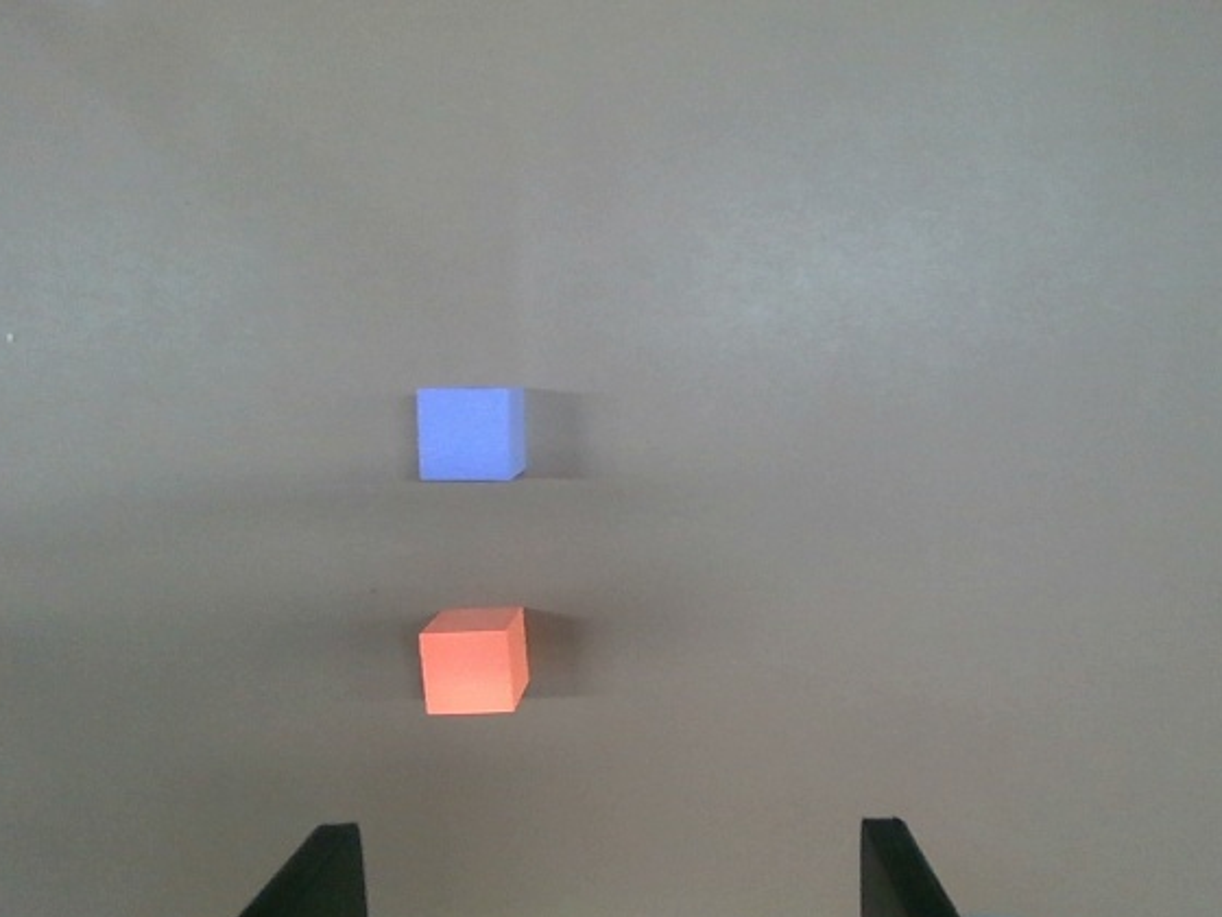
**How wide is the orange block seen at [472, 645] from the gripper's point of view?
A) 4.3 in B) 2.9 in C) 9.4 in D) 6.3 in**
B

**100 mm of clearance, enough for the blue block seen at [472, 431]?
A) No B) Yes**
B

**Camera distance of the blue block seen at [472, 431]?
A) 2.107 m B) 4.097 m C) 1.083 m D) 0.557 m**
D

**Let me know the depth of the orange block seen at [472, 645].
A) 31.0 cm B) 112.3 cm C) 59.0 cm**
C

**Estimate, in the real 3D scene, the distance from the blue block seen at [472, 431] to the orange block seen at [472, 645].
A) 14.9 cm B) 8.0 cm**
A

